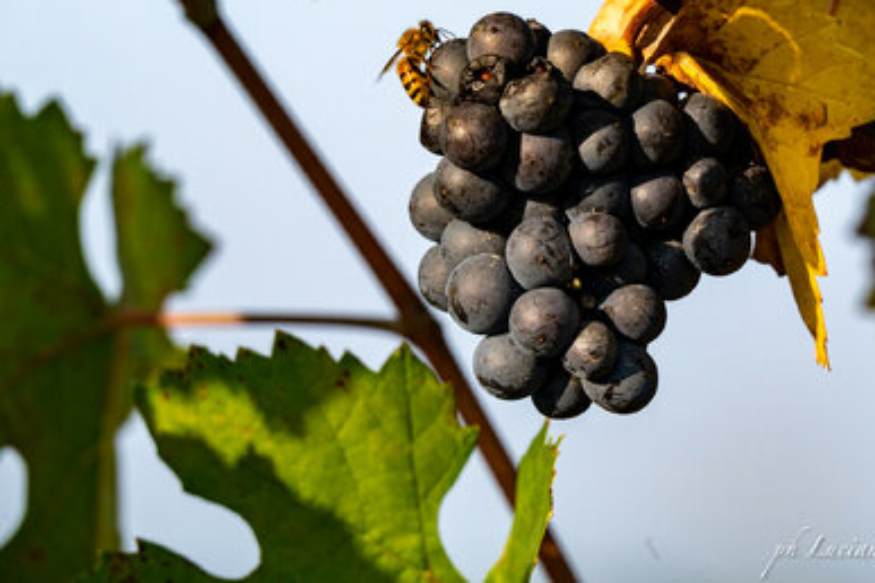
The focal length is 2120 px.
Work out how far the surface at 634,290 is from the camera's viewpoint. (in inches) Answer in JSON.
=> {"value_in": 14.3}
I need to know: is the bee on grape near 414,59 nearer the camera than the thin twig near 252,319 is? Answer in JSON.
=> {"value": true}
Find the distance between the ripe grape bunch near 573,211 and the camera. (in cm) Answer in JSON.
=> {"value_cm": 36.6}
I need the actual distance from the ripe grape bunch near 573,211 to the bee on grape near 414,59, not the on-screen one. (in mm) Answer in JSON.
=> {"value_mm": 41}
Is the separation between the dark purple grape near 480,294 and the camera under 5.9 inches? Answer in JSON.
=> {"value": false}
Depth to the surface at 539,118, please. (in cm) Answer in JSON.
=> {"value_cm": 35.6}
